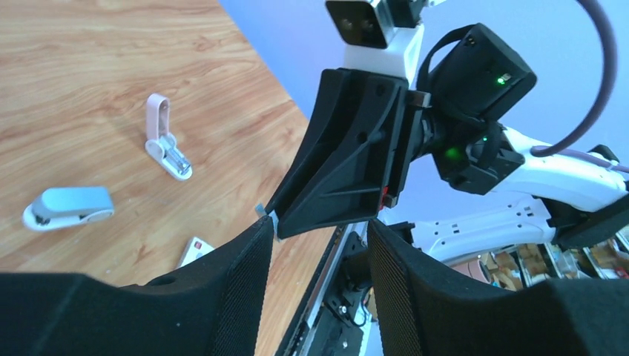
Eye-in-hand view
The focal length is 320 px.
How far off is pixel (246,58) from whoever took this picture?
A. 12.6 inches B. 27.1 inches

B.

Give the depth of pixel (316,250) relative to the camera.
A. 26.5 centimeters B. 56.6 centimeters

B.

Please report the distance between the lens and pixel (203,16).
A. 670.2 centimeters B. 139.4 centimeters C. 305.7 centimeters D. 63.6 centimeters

D.

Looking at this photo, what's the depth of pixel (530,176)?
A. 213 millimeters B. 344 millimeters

B.

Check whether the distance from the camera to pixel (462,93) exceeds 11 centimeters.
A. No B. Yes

B.

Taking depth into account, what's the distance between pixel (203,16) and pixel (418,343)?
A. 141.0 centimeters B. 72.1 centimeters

B.

